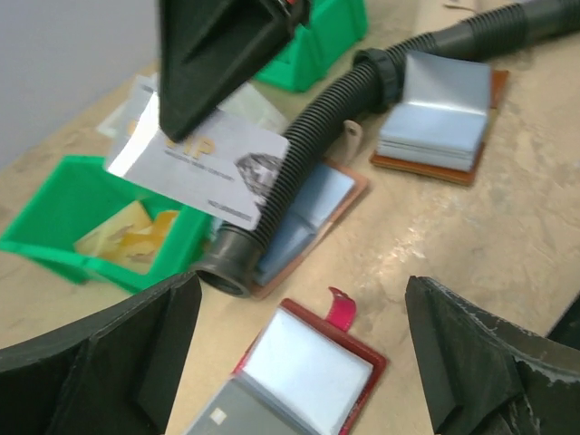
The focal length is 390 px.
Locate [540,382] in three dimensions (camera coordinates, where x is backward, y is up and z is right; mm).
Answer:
(-58, -26, 40)

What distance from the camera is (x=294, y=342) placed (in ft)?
1.024

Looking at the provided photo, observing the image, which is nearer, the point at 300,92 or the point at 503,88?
the point at 503,88

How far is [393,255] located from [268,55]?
20.6 centimetres

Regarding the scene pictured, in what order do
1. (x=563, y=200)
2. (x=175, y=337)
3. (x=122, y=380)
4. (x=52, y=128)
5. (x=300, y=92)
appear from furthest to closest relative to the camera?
(x=52, y=128) > (x=300, y=92) > (x=563, y=200) > (x=175, y=337) > (x=122, y=380)

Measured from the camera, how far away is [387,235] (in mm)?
355

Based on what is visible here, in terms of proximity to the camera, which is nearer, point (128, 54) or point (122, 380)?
point (122, 380)

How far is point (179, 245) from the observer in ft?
1.246

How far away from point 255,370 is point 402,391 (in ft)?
0.382

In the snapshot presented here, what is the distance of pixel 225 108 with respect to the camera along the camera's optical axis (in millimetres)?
482

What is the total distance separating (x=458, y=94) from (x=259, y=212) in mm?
279

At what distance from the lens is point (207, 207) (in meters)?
0.216

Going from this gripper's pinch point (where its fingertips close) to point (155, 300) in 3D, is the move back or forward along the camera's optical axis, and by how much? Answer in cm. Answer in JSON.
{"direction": "back", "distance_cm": 3.4}

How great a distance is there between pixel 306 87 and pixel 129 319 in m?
0.453

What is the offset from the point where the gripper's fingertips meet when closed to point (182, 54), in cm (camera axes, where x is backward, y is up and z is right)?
(-4.9, 10.5, -5.7)

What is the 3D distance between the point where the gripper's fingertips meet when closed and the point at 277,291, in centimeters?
21.7

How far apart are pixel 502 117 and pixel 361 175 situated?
16.0 cm

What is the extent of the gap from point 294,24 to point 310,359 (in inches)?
9.12

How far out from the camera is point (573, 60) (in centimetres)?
39.8

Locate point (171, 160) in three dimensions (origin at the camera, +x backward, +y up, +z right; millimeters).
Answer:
(-213, 30, -62)

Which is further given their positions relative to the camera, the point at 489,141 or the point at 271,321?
the point at 489,141

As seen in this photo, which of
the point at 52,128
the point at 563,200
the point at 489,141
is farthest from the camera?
the point at 52,128

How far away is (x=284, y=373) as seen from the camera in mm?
303

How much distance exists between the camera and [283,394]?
29.5cm

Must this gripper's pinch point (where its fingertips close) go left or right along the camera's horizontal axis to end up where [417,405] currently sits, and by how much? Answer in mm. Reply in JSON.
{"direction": "right", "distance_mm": 86}

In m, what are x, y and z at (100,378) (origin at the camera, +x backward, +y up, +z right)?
(-0.085, -0.034, -0.040)

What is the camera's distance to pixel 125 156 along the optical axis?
21.5 centimetres
